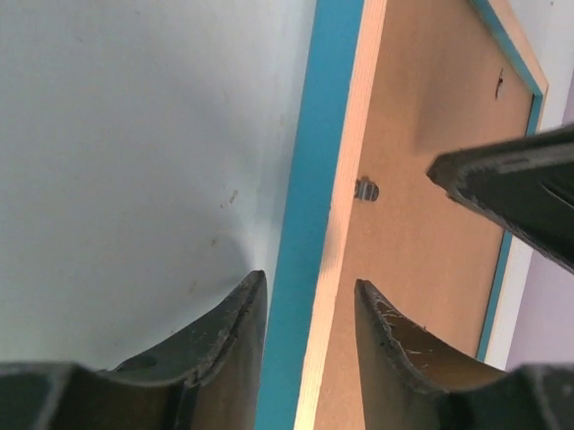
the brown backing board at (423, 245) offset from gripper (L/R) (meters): right by 0.067
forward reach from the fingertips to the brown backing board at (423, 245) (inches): 3.1
